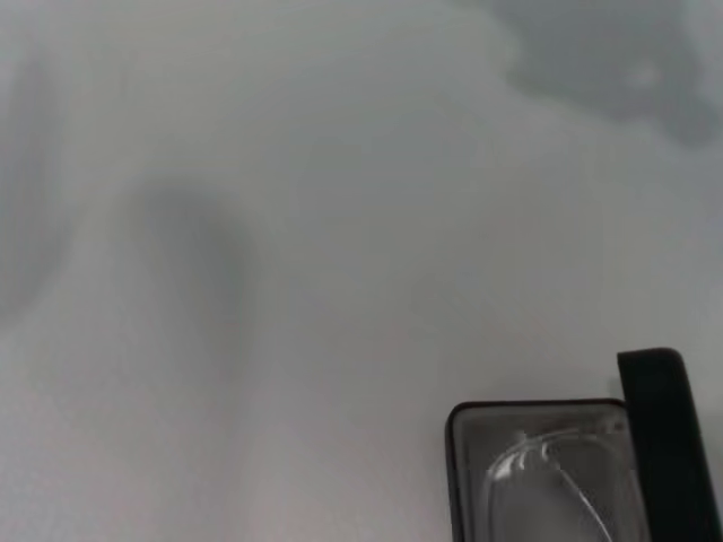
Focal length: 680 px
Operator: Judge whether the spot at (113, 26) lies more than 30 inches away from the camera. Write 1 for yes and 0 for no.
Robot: 0
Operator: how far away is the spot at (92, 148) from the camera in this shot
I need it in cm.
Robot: It's 30.4 centimeters away.
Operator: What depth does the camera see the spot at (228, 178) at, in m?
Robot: Close to 0.302 meters.
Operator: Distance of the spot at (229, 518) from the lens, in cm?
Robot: Roughly 24.8 centimeters.
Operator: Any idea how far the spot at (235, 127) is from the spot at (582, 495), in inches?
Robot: I get 8.3 inches.
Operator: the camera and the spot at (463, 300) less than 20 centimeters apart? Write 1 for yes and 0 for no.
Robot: 0
